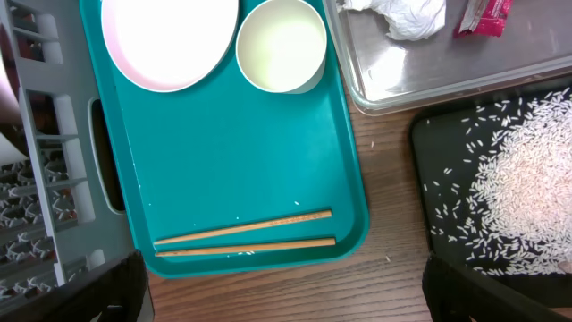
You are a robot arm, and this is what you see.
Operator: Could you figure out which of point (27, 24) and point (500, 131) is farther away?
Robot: point (27, 24)
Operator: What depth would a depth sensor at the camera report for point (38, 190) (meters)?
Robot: 0.303
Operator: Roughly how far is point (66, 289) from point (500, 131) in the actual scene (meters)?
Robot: 0.331
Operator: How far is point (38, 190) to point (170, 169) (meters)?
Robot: 0.134
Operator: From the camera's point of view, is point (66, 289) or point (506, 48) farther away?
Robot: point (506, 48)
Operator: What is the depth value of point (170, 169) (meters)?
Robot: 0.375
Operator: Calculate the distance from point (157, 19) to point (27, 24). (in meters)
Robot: 0.136
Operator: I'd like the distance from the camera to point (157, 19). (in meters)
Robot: 0.356
